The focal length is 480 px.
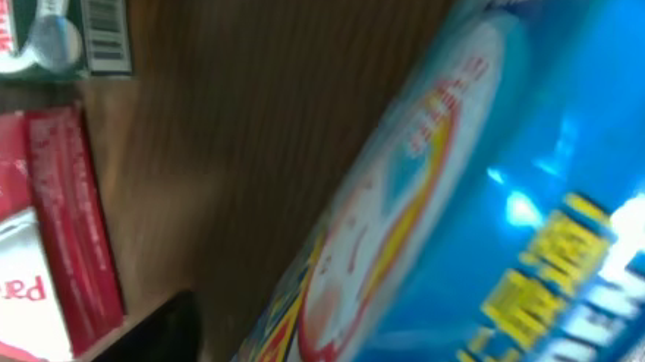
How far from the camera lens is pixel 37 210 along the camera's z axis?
15.6 cm

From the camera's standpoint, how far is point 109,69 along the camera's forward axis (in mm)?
161

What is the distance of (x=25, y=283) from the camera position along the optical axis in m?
0.16

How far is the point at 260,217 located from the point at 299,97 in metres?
0.04

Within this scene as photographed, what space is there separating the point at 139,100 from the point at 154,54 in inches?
0.70

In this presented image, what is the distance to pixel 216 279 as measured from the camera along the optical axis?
0.18 metres

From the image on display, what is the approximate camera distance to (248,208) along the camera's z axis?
0.550 feet

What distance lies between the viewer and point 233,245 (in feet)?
0.56

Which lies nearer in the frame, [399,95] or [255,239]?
[399,95]

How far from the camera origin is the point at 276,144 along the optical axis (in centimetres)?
16.0

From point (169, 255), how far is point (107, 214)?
31 mm

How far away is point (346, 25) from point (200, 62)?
5.4 cm

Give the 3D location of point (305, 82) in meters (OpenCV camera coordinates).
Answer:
(-0.005, -0.032, 0.153)

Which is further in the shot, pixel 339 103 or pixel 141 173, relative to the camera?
pixel 141 173

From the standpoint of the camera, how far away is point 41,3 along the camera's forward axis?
0.15 m

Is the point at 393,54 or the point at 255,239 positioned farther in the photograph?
the point at 255,239

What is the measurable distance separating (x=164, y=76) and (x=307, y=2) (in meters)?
0.06

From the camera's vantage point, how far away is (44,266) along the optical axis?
0.16 metres

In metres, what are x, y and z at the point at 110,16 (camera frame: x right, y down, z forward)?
(-0.073, -0.056, 0.160)

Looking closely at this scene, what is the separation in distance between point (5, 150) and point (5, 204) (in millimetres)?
17

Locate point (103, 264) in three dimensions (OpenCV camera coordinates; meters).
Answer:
(-0.082, 0.031, 0.180)
